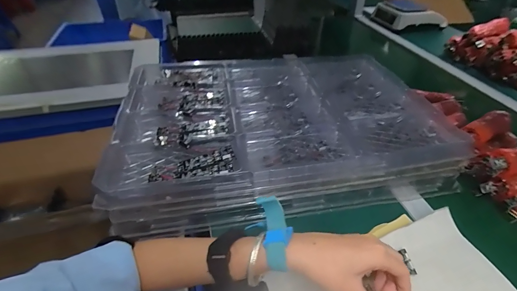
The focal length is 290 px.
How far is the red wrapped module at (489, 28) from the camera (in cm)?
89.2
